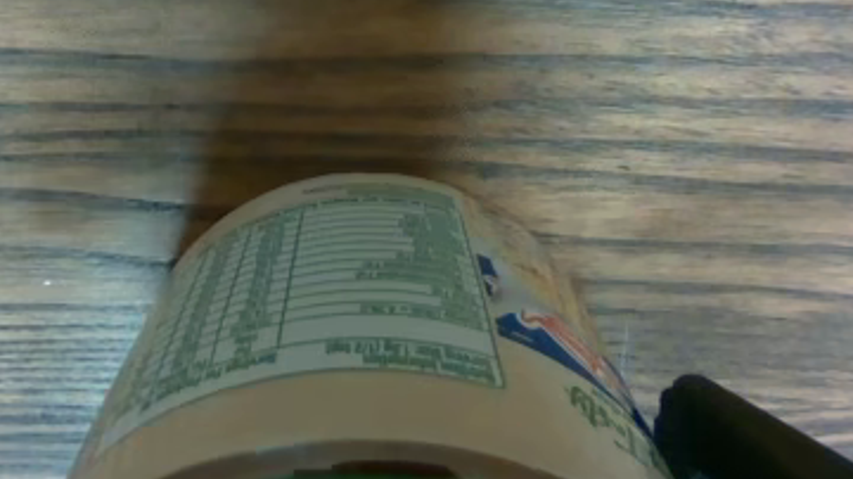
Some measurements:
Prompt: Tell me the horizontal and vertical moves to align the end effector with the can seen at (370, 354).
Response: right 0 in, then up 1 in

